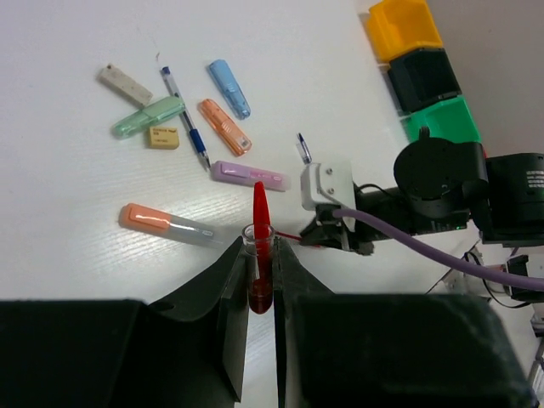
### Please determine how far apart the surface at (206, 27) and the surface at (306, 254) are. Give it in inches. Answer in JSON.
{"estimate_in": 14}

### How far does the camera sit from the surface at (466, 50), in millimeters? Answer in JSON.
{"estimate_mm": 886}

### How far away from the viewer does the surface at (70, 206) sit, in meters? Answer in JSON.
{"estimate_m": 0.31}

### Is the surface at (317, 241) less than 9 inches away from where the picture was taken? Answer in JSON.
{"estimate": false}

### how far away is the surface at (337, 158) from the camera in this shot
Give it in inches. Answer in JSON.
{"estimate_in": 23}

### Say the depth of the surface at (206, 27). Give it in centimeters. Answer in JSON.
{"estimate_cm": 46}

